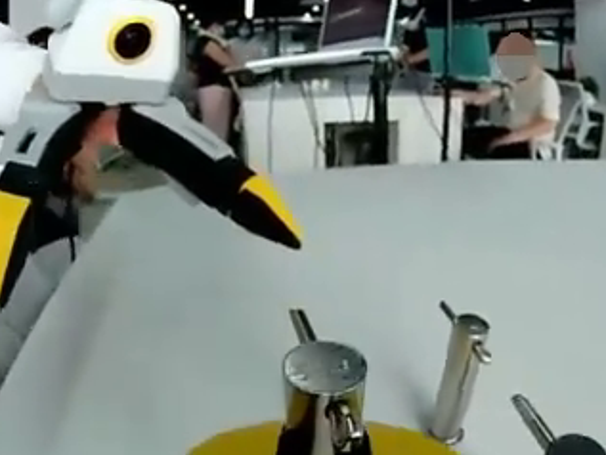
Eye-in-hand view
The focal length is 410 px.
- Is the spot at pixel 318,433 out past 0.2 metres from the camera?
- nope
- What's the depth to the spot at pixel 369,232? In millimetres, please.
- 367 millimetres
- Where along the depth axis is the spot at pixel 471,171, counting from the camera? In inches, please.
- 22.5 inches
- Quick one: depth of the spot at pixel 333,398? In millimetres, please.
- 81 millimetres
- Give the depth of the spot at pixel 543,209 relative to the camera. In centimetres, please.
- 41.3 centimetres
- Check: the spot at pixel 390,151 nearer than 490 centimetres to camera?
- yep
